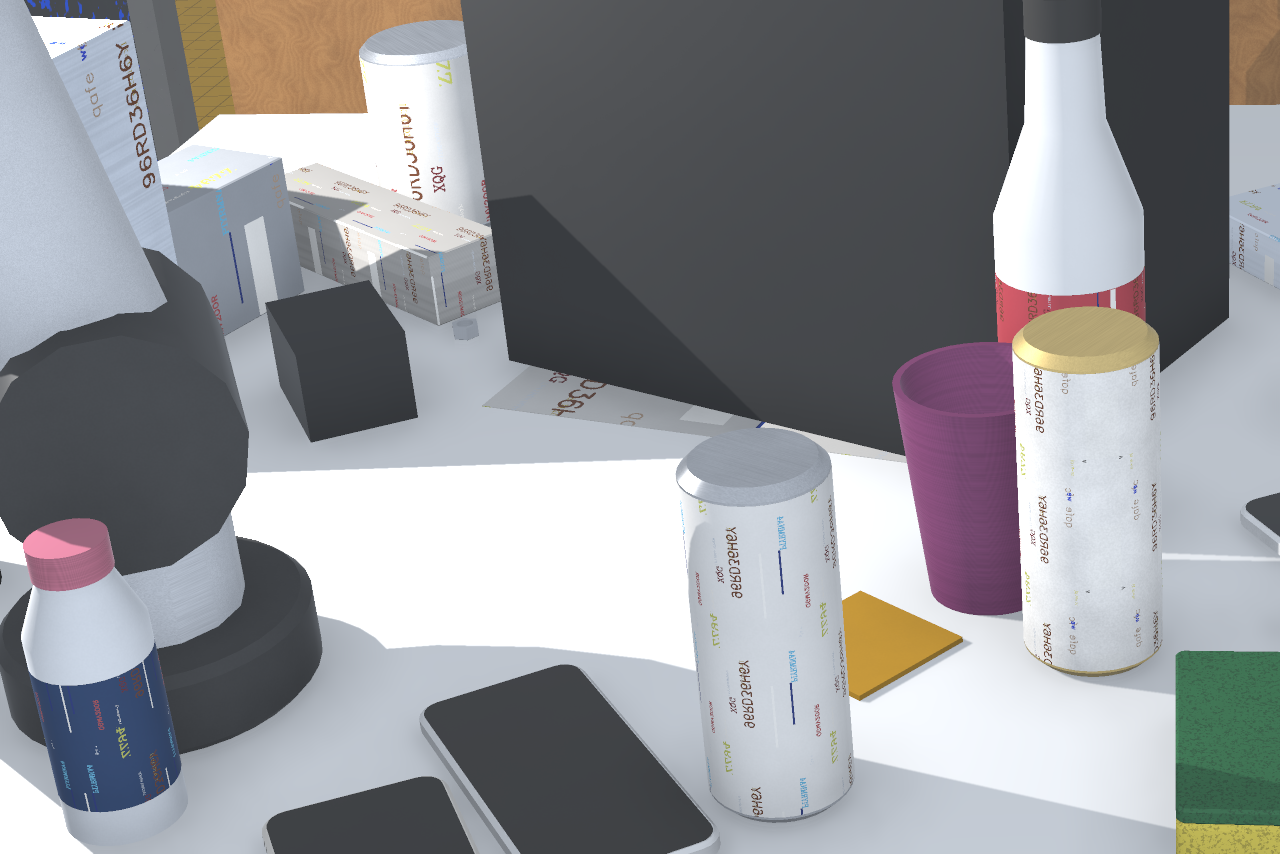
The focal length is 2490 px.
Prompt: If you measured from the camera, would the can at pixel column 767, row 622 or the spot at pixel column 174, row 181 be closer? Answer in a sentence.
Response: The can at pixel column 767, row 622 is nearer.

Prompt: If you measured from the camera, would the phone at pixel column 563, row 770 or the block at pixel column 341, row 360 be closer? Answer in a sentence.
Response: The phone is nearer.

Prompt: If you measured from the camera, would the spot at pixel column 134, row 561 or the spot at pixel column 501, row 200 be closer? Answer in a sentence.
Response: The spot at pixel column 134, row 561 is nearer.

Prompt: If you measured from the camera, would the spot at pixel column 446, row 93 or the spot at pixel column 1165, row 493 be closer? Answer in a sentence.
Response: The spot at pixel column 1165, row 493 is nearer.

Prompt: What's the camera depth reading for the spot at pixel column 106, row 332? Tell me briefly.
Response: About 90.3 cm from the camera.

Prompt: For the log: distance between the phone at pixel column 563, row 770 and the block at pixel column 341, row 360? Tell me briefly.
Response: Somewhere around 34.5 cm.

Prompt: Depth of the spot at pixel column 1066, row 95 from the viewer? Tell me briefly.
Response: 96.9 cm.

Prompt: How far is it from the can at pixel column 767, row 622 over to the spot at pixel column 106, row 332? Tell me briefly.
Response: 26.3 cm

